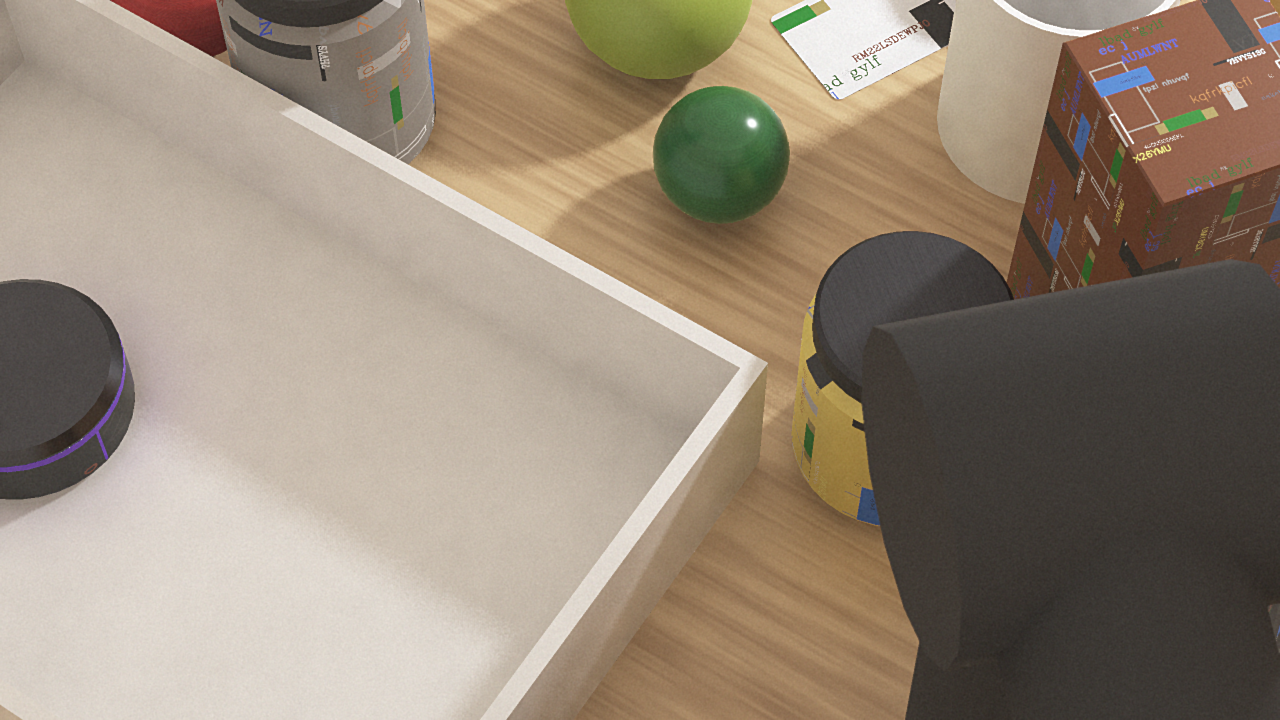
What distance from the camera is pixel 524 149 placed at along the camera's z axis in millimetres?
1059

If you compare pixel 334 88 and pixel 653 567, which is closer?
pixel 653 567

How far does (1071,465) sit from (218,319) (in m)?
0.637

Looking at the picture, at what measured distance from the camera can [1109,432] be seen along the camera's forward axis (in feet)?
1.395

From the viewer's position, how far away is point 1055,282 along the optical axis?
927 mm

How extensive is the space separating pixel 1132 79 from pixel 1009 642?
17.35 inches

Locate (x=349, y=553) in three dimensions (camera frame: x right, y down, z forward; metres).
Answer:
(-0.112, 0.075, 0.955)

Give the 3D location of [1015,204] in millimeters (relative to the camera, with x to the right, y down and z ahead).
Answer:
(159, -66, 1045)

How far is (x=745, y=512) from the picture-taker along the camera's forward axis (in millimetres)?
968

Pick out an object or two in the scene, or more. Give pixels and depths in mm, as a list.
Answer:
- card (863, 38): 1090 mm

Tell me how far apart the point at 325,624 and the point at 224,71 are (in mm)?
225

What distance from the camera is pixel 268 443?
980 mm

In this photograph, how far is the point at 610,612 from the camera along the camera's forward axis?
89.3 centimetres

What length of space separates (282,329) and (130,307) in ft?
0.210

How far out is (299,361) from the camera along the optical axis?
3.281ft

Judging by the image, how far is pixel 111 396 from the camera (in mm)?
954

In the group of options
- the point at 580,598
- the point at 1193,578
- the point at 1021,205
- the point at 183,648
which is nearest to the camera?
the point at 1193,578

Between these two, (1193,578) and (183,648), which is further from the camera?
(183,648)
